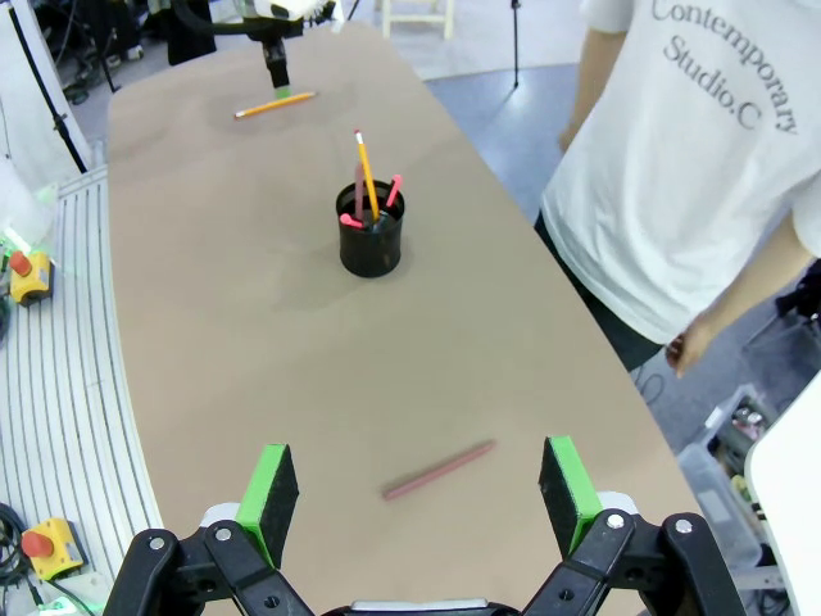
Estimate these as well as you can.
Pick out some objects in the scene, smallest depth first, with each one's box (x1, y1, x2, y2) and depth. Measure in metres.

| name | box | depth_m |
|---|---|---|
| red pencil | [382, 440, 496, 501] | 0.480 |
| black pencil cup | [336, 181, 405, 277] | 0.559 |
| clear plastic bin | [677, 443, 762, 571] | 1.209 |
| white stool | [376, 0, 455, 40] | 2.384 |

